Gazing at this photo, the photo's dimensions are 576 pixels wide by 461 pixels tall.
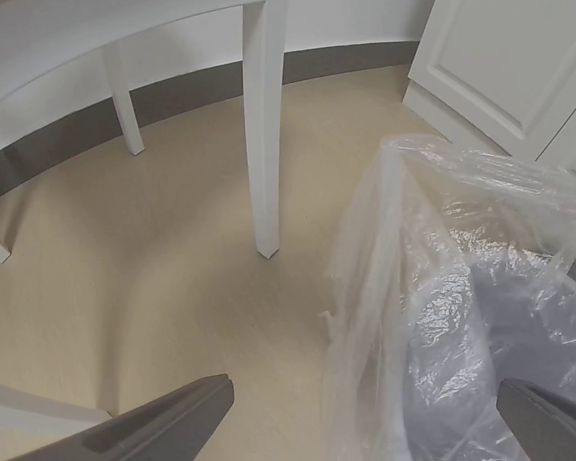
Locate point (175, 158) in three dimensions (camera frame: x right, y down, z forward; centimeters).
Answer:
(-23.2, -14.5, 59.1)

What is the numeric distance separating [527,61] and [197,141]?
702 millimetres

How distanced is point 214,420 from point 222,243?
40.1 centimetres

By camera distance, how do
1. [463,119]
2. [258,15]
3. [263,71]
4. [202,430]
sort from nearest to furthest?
[202,430] < [258,15] < [263,71] < [463,119]

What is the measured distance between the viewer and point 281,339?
38.9 centimetres

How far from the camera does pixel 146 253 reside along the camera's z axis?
463mm

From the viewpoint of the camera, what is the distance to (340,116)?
0.702 metres

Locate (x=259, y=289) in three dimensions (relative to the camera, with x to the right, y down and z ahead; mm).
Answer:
(-43, 86, 433)

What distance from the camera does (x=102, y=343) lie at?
0.378 m

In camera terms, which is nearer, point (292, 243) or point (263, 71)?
point (263, 71)

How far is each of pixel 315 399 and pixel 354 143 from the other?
0.524 meters

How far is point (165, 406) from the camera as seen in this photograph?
0.237 feet

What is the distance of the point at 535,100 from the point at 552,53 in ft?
0.341

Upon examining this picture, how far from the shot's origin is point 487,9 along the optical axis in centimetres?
42.5

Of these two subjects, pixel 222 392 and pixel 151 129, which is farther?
pixel 151 129

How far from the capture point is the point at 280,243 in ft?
1.575

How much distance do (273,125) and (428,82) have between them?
58.4cm

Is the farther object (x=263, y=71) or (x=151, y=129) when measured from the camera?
(x=151, y=129)

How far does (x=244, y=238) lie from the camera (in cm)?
48.5

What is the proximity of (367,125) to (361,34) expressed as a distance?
13.35 inches

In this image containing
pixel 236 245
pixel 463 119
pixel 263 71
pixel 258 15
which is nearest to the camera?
pixel 258 15

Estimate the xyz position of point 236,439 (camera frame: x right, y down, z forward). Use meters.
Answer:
(-0.074, 0.249, 0.313)

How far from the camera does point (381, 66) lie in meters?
0.902
